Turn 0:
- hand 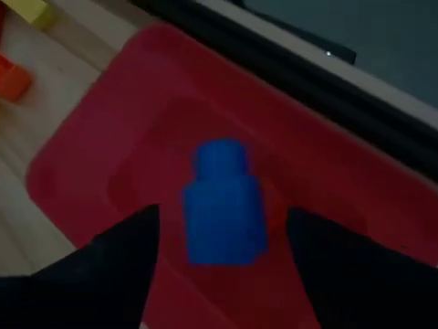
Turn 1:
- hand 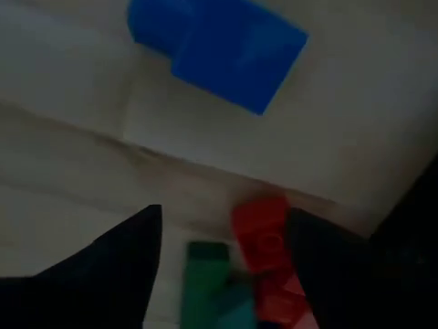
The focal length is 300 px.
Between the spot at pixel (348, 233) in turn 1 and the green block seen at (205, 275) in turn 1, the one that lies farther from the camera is the green block seen at (205, 275) in turn 1.
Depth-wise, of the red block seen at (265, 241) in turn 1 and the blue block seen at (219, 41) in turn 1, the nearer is the blue block.
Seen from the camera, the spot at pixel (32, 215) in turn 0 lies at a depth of 232 millimetres.
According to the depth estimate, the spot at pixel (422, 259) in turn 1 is 166 millimetres from the camera.
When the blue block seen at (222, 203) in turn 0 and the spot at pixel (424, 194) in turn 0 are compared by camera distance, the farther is the spot at pixel (424, 194) in turn 0.
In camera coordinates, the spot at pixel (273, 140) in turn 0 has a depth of 206 millimetres.
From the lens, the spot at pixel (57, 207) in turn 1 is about 159 millimetres away.
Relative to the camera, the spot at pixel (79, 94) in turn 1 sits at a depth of 129 millimetres.
